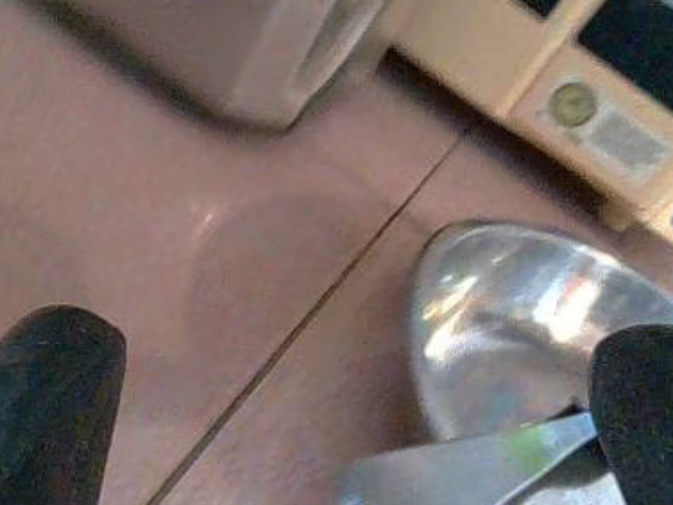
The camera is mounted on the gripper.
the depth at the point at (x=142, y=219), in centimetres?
Maybe 18.8 centimetres.
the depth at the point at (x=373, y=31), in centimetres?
Maybe 24.8 centimetres.
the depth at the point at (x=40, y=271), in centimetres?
Maybe 15.7 centimetres.
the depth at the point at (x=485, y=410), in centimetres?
Maybe 19.1 centimetres.
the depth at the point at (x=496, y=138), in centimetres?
Maybe 37.3 centimetres.
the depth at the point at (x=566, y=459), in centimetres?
Maybe 14.2 centimetres.
